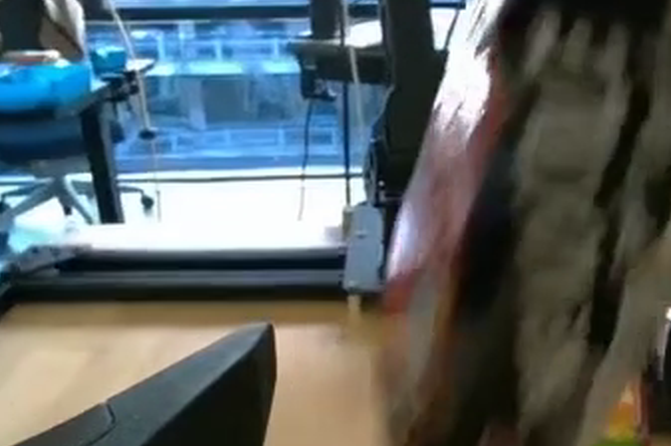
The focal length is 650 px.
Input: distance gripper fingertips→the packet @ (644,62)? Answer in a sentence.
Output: That's about 5.4 cm.
